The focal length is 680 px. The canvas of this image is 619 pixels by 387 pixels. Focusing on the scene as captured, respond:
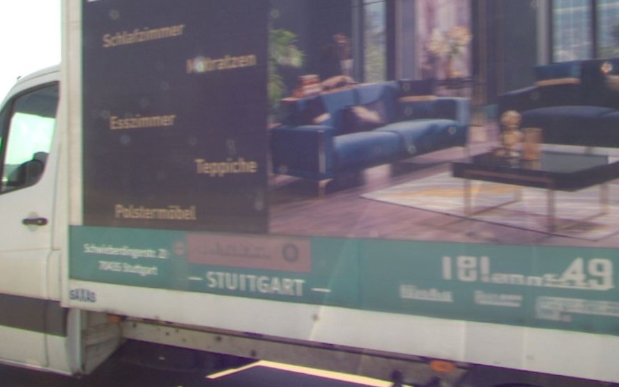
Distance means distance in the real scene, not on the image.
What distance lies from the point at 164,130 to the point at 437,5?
1777 mm

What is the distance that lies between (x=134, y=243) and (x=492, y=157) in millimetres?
2181

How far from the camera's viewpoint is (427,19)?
268 cm

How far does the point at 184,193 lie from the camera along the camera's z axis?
137 inches

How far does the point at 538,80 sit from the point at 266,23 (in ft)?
4.28

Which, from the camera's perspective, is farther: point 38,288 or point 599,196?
point 38,288

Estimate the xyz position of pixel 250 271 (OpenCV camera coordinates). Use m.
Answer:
(-0.27, 0.35, 3.24)

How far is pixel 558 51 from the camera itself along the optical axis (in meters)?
2.41

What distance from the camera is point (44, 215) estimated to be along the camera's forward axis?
14.3ft

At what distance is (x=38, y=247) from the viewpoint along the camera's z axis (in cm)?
441

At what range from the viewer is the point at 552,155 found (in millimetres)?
2438

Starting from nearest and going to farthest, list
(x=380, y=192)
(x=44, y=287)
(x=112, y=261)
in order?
(x=380, y=192), (x=112, y=261), (x=44, y=287)

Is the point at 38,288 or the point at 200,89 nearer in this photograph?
the point at 200,89

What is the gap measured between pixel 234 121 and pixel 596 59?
1.67 metres

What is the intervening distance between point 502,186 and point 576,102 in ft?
1.30

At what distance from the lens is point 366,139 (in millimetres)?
2876

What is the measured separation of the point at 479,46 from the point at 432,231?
72 cm

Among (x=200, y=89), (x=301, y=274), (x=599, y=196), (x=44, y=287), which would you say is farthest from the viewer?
(x=44, y=287)

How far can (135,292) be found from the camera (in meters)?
3.87

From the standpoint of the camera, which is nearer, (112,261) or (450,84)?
(450,84)

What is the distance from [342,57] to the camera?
2.93m

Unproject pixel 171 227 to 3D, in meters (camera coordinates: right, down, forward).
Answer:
(-0.74, 0.17, 3.73)

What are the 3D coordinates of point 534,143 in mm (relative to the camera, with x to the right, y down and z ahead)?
(833, -179, 2472)
